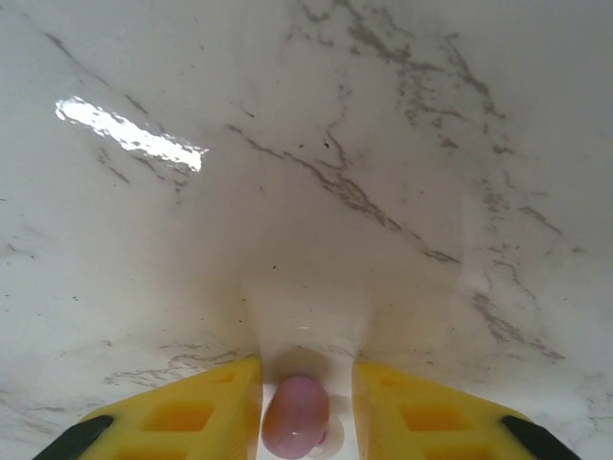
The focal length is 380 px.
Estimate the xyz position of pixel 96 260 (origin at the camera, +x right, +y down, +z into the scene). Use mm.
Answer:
(-43, 6, 77)

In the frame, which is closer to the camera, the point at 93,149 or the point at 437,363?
the point at 93,149

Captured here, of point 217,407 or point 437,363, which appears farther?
point 437,363

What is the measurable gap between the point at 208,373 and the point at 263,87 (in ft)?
0.193

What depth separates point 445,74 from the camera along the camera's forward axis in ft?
0.174

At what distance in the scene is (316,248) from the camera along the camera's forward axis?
0.072 meters

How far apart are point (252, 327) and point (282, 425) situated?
0.078 feet

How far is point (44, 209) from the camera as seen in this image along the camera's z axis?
0.071 metres

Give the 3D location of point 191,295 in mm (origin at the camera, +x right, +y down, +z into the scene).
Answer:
(-25, 13, 81)

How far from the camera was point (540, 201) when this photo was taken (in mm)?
63

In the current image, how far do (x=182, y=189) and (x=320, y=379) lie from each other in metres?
0.058

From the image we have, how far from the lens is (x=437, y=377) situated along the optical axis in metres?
0.090

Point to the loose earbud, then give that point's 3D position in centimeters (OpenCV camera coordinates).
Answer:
[295,415], at (-0.3, 4.1, 8.5)

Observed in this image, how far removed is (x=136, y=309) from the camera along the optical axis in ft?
0.276

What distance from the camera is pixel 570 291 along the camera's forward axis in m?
0.073

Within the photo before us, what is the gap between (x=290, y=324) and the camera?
8.3 cm

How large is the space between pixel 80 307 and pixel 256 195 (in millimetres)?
52
